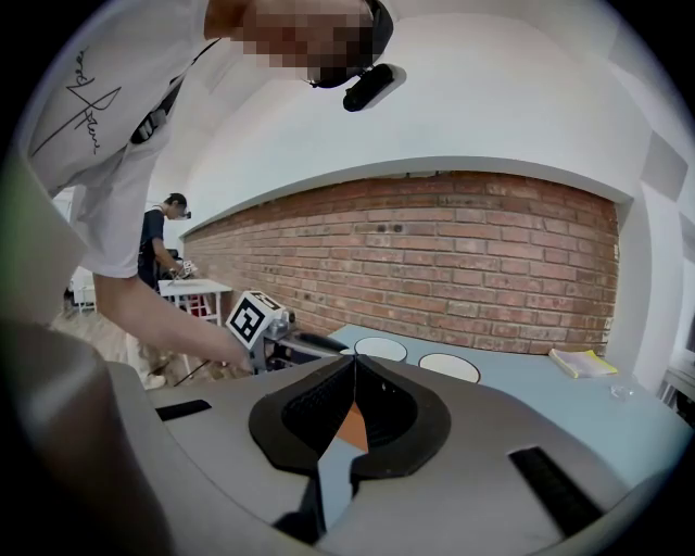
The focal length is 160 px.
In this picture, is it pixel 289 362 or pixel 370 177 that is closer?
pixel 289 362

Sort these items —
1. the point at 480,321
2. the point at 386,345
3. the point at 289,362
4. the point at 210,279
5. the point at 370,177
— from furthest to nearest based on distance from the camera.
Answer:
the point at 210,279 → the point at 370,177 → the point at 480,321 → the point at 386,345 → the point at 289,362

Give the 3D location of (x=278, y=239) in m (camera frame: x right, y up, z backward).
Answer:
(-0.476, 0.241, -0.959)

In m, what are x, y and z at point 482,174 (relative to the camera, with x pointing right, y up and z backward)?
(0.489, 0.396, -0.471)

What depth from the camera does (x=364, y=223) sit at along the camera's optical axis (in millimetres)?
699

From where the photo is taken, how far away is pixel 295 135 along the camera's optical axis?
0.716 metres

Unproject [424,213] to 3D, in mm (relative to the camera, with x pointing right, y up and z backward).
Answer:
(269, 251, -587)

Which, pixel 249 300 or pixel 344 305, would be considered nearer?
pixel 249 300

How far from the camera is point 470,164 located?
423 mm

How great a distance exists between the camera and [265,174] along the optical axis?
32.67 inches

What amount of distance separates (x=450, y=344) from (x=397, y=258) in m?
0.394

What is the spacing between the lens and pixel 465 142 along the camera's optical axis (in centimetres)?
38.4

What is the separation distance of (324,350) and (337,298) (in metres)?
0.542

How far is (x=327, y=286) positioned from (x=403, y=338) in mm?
422

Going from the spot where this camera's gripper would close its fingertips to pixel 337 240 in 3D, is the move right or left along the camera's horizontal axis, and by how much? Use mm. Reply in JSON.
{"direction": "left", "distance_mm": 76}

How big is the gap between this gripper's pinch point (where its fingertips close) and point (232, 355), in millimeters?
242

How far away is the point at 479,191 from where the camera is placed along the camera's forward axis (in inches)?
19.11

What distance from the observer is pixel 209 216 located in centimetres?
132.3

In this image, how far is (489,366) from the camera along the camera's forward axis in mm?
394

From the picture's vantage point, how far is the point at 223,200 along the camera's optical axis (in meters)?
1.139

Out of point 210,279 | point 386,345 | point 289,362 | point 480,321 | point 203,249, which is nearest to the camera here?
point 289,362

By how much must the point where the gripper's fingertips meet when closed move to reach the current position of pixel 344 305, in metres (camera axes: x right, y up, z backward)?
(-0.039, -0.076, -0.649)

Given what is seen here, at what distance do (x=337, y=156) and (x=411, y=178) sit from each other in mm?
321

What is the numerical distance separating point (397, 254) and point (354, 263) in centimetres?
19.6

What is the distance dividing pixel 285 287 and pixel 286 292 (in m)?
0.033

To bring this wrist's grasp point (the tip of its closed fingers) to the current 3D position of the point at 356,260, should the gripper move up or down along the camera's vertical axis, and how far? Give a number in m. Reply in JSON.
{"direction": "up", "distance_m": 0.132}
